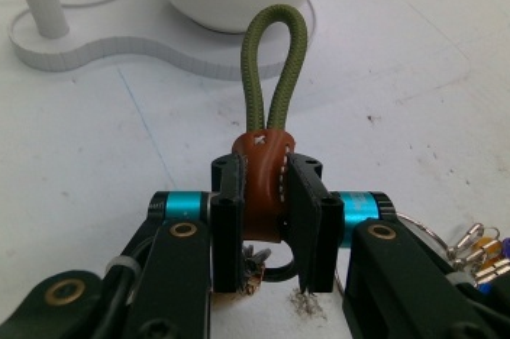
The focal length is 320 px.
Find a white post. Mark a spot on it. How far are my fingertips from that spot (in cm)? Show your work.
Where the fingertips would meet: at (260, 185), depth ≈ 11.4 cm
White post: at (51, 22), depth ≈ 21.9 cm
Ahead = object depth - fingertip depth = 21.9 - 11.4 = 10.5 cm
Right of the fingertips ≈ -13.7 cm
Down from the fingertips ≈ -10.7 cm
Straight-line distance = √(ahead² + right² + down²) = √(10.5² + (-13.7)² + (-10.7)²) = 20.3 cm
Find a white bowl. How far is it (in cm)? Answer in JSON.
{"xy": [223, 9], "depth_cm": 21.4}
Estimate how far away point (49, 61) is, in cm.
22.2
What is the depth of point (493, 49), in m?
0.345
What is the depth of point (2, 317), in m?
0.149
